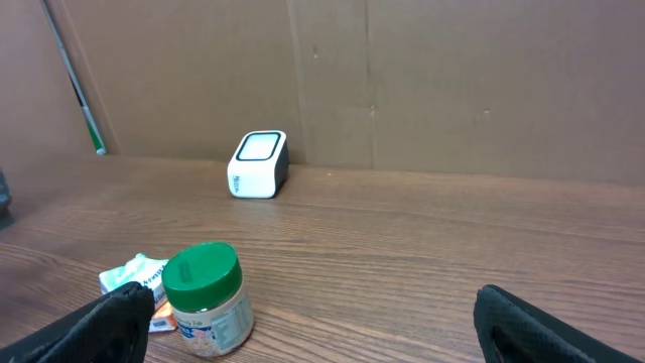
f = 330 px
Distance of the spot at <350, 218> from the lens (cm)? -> 49 cm
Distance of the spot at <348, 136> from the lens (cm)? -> 65 cm
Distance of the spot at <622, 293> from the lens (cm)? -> 31 cm
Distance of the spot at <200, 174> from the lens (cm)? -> 72 cm
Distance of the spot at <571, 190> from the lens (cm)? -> 50 cm
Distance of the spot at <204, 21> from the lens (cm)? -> 66 cm
